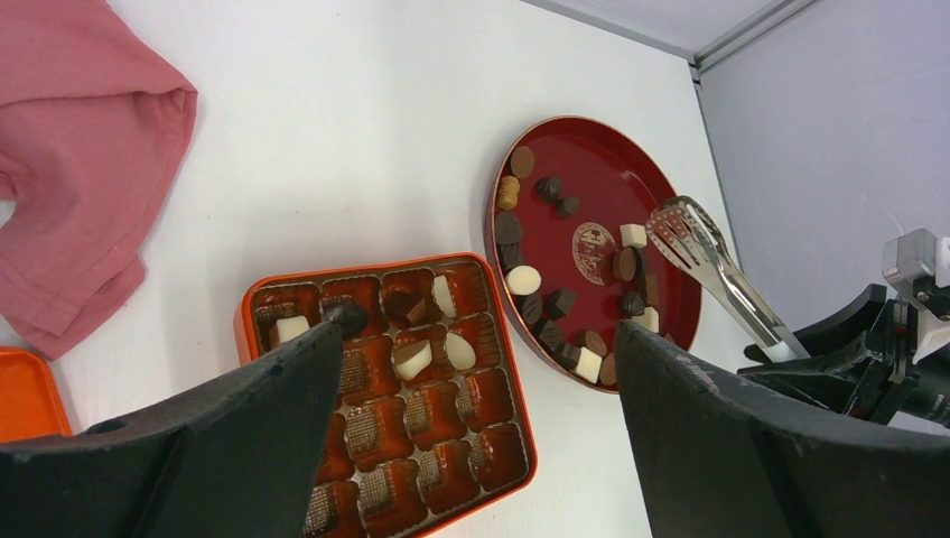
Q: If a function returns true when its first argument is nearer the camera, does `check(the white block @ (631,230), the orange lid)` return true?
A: no
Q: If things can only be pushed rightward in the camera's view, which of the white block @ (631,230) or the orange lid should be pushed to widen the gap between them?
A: the white block
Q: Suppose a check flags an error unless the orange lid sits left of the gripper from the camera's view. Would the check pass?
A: yes
